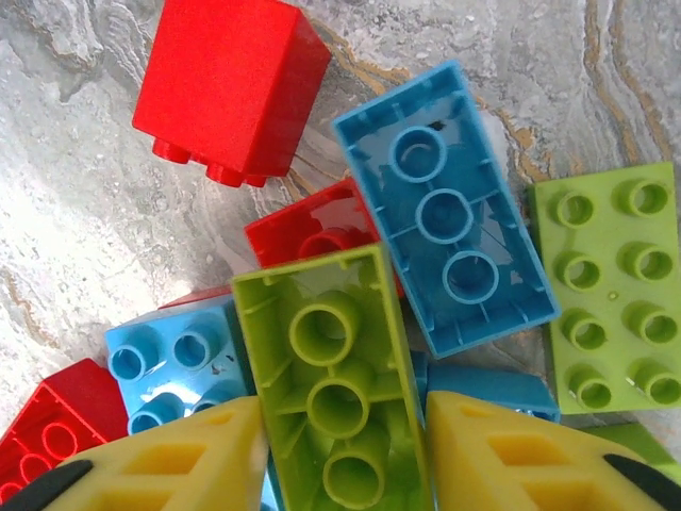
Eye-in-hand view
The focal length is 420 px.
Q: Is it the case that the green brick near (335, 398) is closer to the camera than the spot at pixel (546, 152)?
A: Yes.
